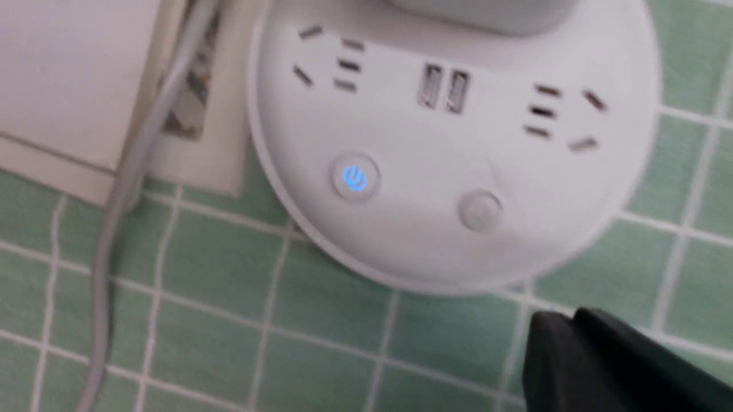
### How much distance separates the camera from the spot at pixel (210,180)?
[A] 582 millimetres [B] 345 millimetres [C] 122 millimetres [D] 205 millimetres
[D] 205 millimetres

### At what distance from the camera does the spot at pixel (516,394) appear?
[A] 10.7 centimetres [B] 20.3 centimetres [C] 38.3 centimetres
[B] 20.3 centimetres

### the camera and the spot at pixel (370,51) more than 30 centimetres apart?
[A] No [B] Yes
[A] No

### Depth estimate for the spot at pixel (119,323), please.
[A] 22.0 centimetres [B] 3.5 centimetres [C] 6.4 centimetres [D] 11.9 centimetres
[A] 22.0 centimetres

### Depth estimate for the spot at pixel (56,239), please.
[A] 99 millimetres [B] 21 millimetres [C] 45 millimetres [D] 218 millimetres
[D] 218 millimetres

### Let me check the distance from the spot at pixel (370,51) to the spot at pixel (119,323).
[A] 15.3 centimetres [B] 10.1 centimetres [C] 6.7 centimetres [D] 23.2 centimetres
[A] 15.3 centimetres

